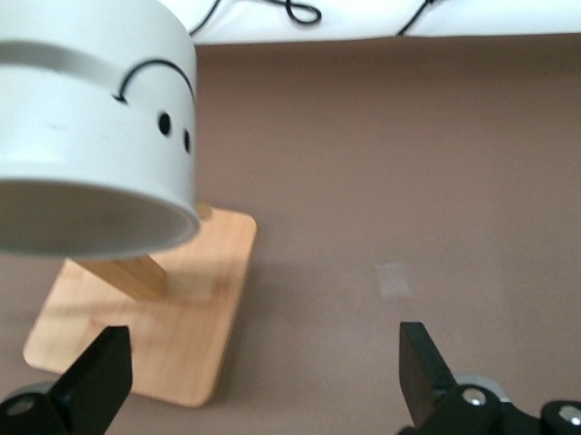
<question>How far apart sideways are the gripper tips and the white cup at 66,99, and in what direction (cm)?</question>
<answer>5.8 cm to the left</answer>
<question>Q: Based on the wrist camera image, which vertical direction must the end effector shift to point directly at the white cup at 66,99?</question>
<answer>Up</answer>
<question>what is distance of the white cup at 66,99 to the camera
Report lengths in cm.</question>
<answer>Around 13.5 cm</answer>
